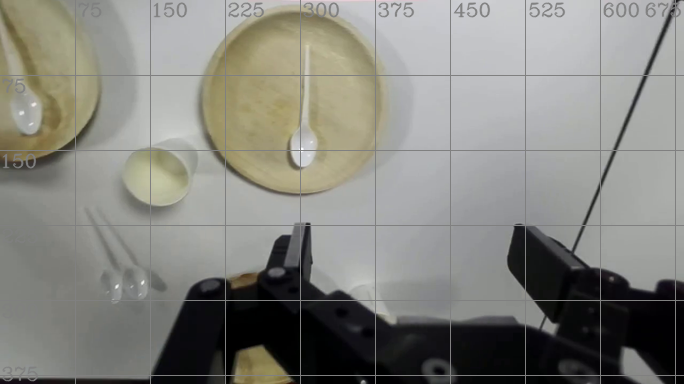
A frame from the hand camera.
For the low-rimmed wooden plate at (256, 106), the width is twenty-four centimetres.
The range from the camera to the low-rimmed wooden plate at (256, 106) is fifty centimetres.
